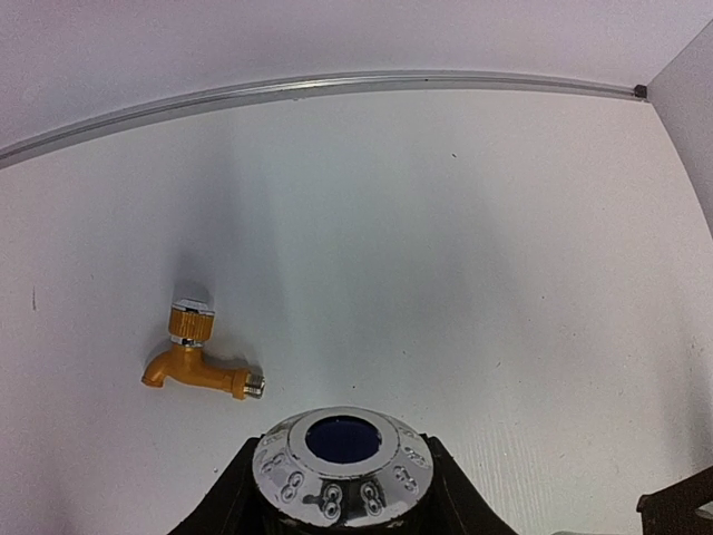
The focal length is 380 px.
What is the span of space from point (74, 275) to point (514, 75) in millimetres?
620

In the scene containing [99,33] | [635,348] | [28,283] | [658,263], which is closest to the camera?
[99,33]

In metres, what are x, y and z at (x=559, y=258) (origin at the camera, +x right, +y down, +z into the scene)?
(0.238, -0.003, 0.379)

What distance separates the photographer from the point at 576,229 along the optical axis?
39.3 centimetres

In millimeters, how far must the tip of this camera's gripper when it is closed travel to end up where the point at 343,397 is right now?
233

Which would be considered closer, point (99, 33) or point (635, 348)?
point (99, 33)

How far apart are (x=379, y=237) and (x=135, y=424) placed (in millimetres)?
293

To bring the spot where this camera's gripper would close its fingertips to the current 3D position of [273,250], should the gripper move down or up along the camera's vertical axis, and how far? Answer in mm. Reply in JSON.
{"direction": "up", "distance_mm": 62}

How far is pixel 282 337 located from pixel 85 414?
0.214 m

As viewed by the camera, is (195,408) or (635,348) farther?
(635,348)

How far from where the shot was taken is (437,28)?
390 mm

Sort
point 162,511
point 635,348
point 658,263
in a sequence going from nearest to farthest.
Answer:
point 162,511 < point 635,348 < point 658,263

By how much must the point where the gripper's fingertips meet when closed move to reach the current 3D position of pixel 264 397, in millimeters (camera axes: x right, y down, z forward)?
(-72, 67, 217)

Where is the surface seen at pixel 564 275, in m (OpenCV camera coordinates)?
(0.240, 0.017, 0.373)

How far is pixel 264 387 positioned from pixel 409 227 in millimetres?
203

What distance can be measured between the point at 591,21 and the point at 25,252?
77.4cm

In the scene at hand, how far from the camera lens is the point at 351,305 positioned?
1.120 ft

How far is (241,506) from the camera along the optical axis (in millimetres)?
65

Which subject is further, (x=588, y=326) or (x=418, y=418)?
(x=588, y=326)

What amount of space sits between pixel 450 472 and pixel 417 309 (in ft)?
0.904

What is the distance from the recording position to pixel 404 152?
1.300 feet

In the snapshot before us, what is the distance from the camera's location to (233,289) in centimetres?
33.5

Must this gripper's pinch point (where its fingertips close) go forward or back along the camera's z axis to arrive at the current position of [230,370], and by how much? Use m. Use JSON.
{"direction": "forward", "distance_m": 0.204}

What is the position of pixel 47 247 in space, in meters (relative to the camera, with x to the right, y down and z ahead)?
(-0.328, -0.014, 0.326)

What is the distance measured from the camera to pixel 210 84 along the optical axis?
0.409 metres

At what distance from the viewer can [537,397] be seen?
0.332 m

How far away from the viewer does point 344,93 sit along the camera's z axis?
16.37 inches
